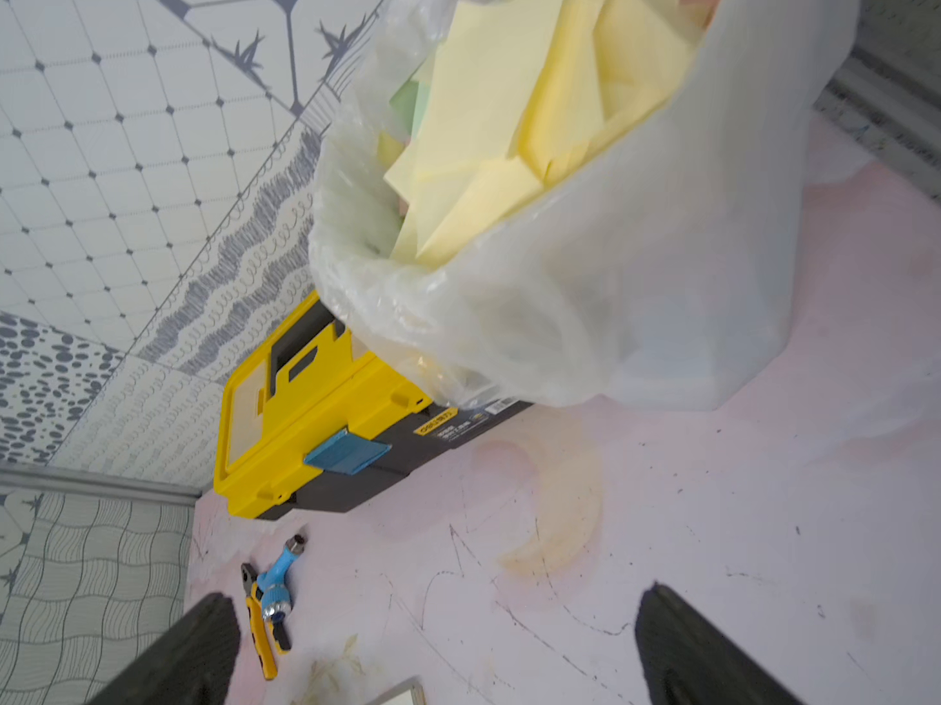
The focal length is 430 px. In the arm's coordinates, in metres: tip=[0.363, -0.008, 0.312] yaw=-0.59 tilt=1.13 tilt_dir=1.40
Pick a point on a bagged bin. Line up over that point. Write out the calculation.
Bagged bin: pixel (622, 299)
Going straight down, the gripper lands at: (724, 624)
Gap right in the image ≈ 0.037 m (as if seen from straight overhead; perspective puts the point's pixel left of the landing spot)
Gap up in the image ≈ 0.103 m
Image right, in the arm's axes = (cos(yaw), sin(yaw)) = (cos(-0.59), sin(-0.59)) = (0.831, -0.556)
Image up, in the arm's axes = (-sin(yaw), cos(yaw)) = (0.556, 0.831)
Move = gap right × image right + gap up × image up = 0.037 × (0.831, -0.556) + 0.103 × (0.556, 0.831) = (0.088, 0.065) m
Target = tip + move = (0.363, -0.008) + (0.088, 0.065) = (0.451, 0.057) m
Length of the move = √(0.088² + 0.065²) = 0.109 m
Lined up before moving (within 0.02 m)? 0.109 ≥ 0.02, so no
